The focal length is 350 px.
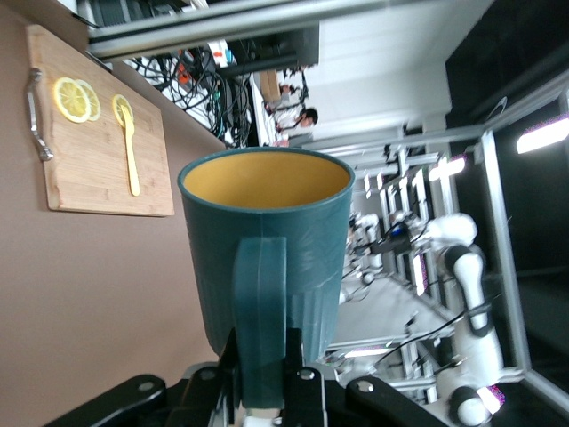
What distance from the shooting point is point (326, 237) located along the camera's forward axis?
13.7 cm

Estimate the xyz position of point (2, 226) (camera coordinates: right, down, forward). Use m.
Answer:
(-0.305, 0.010, 0.366)

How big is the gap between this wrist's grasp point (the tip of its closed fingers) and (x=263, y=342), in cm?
4.1

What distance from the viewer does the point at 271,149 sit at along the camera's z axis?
17.8 cm

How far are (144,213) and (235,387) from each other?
22.33 inches

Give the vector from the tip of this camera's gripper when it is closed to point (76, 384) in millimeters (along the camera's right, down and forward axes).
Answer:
(-257, 150, 269)

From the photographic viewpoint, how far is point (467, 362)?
3.497 ft

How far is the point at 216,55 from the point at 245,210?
49.60 inches

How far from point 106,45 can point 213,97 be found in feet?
2.208

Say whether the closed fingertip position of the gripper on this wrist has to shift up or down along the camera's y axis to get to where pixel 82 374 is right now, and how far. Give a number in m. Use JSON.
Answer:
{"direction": "down", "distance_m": 0.142}

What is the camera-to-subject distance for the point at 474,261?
946mm

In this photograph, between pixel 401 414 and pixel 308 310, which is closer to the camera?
pixel 401 414

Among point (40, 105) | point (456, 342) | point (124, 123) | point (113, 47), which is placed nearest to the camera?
point (40, 105)

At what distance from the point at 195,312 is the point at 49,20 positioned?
63.0 cm

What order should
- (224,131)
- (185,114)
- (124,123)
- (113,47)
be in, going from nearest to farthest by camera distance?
(113,47) < (124,123) < (185,114) < (224,131)

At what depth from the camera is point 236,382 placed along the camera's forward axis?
5.23 inches

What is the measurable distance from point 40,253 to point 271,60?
3.738ft

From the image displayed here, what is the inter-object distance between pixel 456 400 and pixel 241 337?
117.7cm

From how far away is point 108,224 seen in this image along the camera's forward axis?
549mm

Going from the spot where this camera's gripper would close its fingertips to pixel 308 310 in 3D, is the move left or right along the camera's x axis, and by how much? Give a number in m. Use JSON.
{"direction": "right", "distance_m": 0.019}

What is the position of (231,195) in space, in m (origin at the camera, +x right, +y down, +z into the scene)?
(-0.029, -0.011, 0.177)

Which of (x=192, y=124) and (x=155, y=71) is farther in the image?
(x=192, y=124)

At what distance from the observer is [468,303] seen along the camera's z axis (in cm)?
100.4

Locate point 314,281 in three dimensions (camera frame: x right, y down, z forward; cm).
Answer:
(1.1, 2.7, 14.3)

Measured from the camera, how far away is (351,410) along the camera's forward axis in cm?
10.7

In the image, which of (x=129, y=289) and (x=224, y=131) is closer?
(x=129, y=289)

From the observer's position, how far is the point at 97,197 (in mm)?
510
